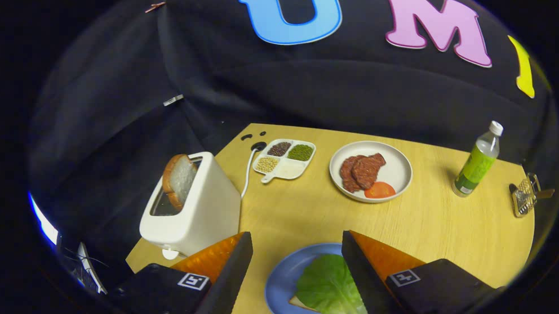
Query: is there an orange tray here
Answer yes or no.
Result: No
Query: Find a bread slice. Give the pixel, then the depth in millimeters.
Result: (179, 179), 255 mm
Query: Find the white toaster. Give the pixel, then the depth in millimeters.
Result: (198, 210), 241 mm
